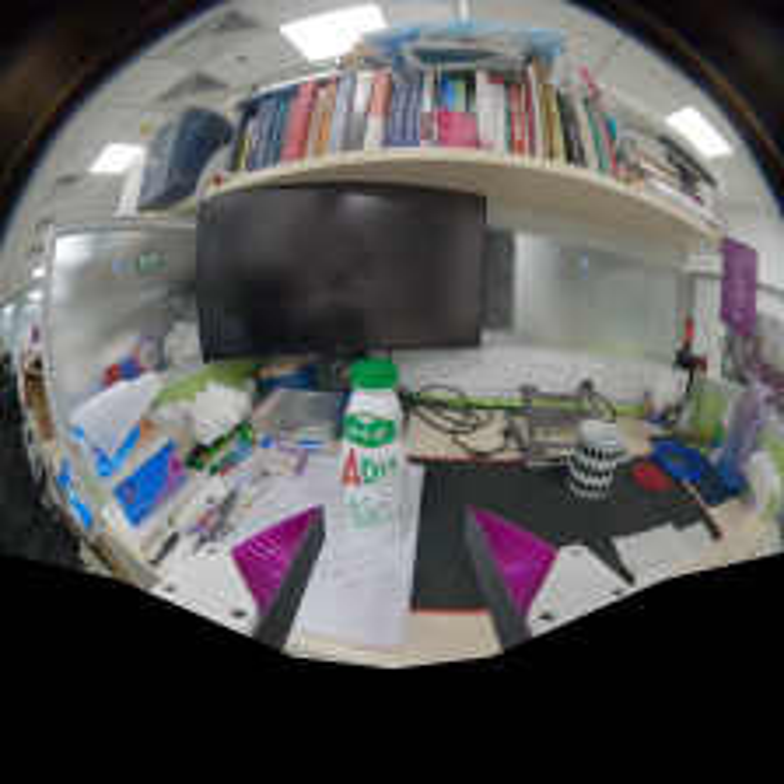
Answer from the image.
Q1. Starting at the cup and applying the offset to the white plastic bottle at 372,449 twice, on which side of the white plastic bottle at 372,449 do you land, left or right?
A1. left

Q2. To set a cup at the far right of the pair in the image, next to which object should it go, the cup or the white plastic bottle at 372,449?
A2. the cup

